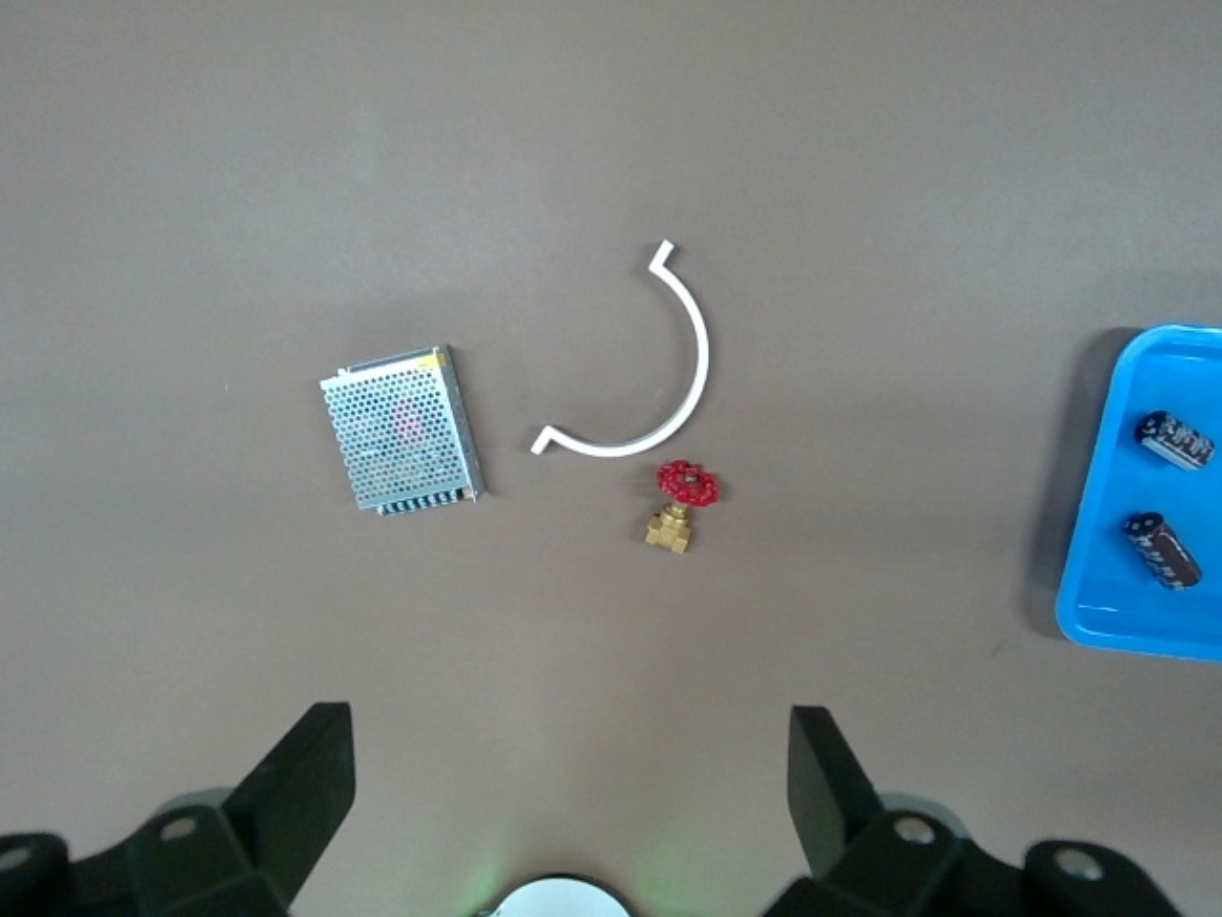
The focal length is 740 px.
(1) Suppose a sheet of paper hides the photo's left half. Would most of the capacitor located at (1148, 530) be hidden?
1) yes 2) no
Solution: 2
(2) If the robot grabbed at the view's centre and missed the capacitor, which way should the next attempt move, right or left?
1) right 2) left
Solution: 1
